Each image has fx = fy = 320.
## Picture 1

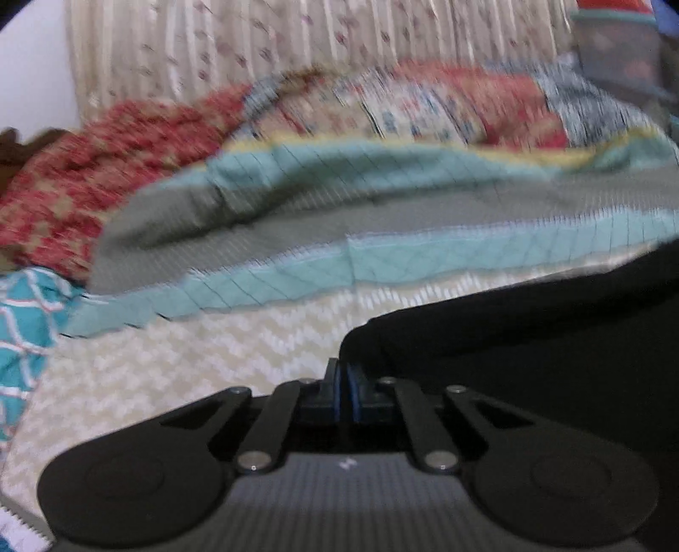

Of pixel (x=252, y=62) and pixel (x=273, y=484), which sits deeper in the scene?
Pixel (x=252, y=62).
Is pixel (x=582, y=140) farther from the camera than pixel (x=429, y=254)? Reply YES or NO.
YES.
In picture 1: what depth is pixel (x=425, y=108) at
458 millimeters.
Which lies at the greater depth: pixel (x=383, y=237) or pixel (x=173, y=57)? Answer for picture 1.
Pixel (x=173, y=57).
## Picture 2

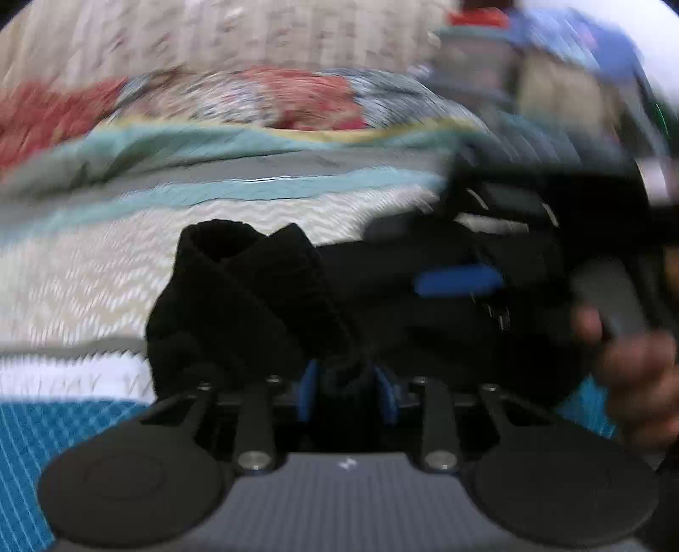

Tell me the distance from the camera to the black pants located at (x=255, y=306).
155 millimeters.
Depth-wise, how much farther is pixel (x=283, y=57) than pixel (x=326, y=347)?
913 millimeters.
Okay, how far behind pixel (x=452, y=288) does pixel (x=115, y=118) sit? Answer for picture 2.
352 millimeters.
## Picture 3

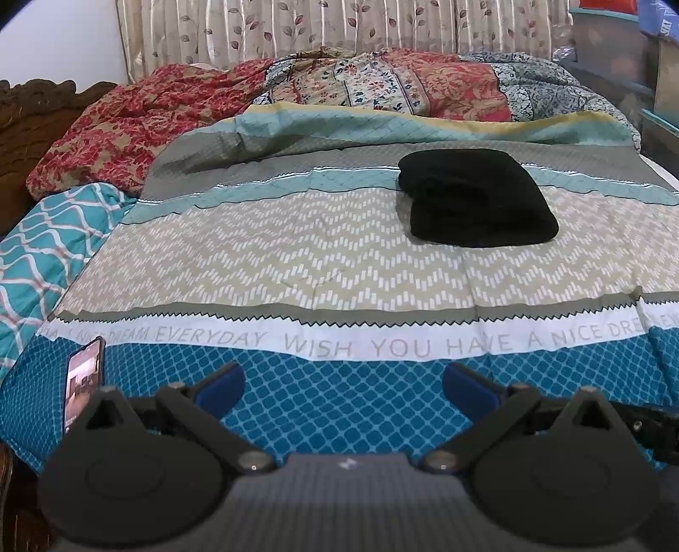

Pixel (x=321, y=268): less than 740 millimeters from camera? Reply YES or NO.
YES.
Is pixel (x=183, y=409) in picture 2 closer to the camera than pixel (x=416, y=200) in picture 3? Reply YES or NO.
YES.
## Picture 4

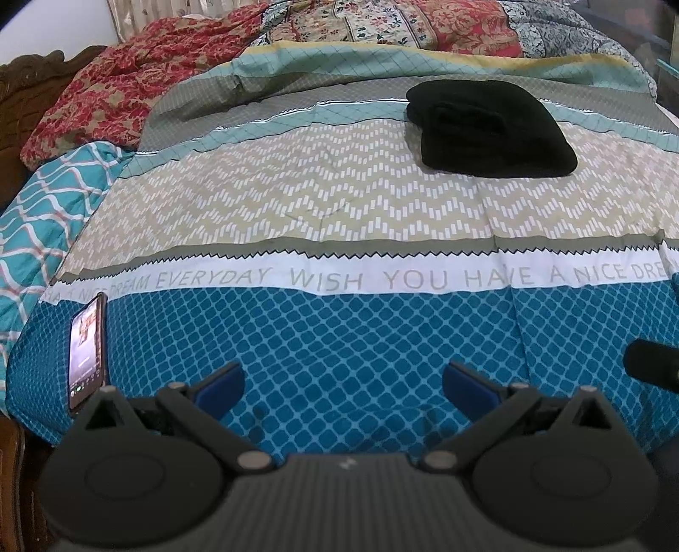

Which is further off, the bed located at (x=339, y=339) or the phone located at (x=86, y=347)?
The phone.
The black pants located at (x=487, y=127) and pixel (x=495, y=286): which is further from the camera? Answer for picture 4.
The black pants located at (x=487, y=127).
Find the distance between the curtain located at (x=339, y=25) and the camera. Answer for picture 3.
953 millimeters.
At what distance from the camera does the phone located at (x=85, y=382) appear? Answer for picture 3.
277 millimeters.
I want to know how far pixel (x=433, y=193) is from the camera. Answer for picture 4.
326 millimeters.
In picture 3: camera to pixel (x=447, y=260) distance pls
364 millimeters.
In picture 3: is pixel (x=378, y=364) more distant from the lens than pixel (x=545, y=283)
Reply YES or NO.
NO.
